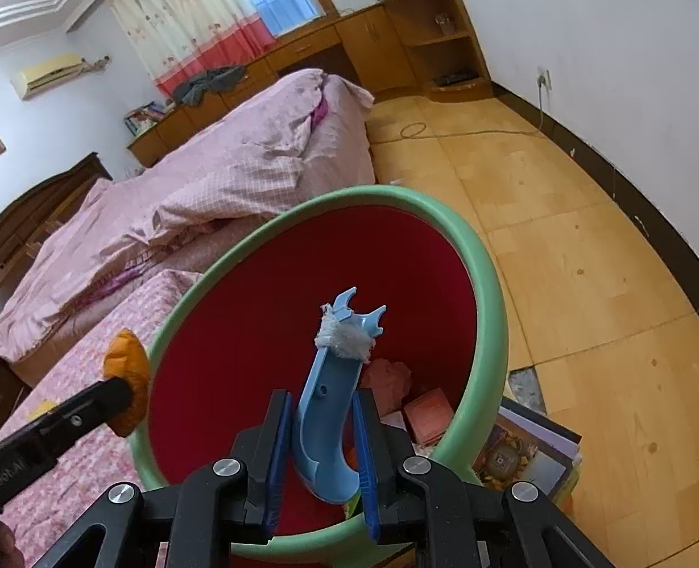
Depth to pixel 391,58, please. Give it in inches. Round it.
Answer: 89 inches.
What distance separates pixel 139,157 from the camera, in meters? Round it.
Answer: 2.95 meters.
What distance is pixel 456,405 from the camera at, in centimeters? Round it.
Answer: 33 centimeters.
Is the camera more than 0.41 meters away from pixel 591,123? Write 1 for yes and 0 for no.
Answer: 1
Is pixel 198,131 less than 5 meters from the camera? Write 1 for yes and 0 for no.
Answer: 1
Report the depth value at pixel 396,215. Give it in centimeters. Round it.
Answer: 23 centimeters.
